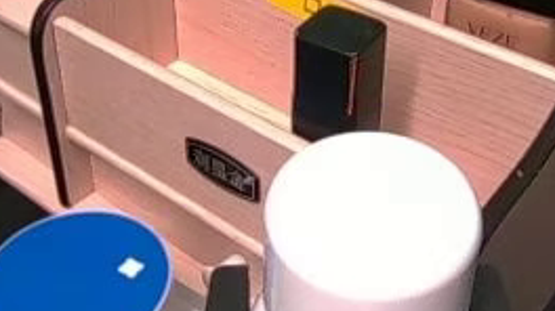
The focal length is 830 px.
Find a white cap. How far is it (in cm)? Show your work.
Location: (371, 215)
Edge pixels: (266, 255), (476, 260)
Apparent size = √((476 - 266)² + (260 - 255)²) = 210 px
Real size ≈ 3.1 cm
Depth = focal length × real size / apparent size = 830 × 3.1 / 210 = 12.3 cm
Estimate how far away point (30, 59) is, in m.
0.301
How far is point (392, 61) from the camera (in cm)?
26.9
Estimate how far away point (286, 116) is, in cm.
31.3
